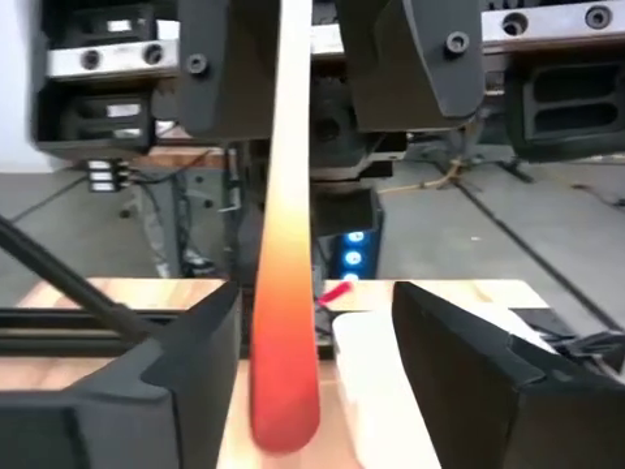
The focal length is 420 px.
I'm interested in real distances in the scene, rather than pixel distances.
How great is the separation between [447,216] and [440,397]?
3.351 metres

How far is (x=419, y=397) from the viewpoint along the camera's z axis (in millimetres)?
94

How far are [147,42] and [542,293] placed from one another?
2.526 m

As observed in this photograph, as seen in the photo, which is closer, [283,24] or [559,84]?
[283,24]

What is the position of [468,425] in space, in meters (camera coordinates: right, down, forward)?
(0.027, 0.033, 0.076)

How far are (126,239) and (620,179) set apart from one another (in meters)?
4.472

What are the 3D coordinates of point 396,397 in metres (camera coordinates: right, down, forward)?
(0.077, 0.151, 0.396)

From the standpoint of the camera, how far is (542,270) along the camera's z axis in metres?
2.528

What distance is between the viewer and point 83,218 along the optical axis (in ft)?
9.818

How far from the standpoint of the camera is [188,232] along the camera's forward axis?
1.674 m

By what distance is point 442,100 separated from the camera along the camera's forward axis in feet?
0.323

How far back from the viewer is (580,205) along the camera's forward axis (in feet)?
11.607

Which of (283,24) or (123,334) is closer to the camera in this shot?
(283,24)

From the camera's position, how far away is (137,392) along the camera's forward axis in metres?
0.055

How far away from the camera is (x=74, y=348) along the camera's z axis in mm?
499

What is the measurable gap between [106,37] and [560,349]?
55.4cm

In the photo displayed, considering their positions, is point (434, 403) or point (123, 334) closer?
point (434, 403)

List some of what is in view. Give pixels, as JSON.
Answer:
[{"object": "orange handle", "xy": [283, 261]}]
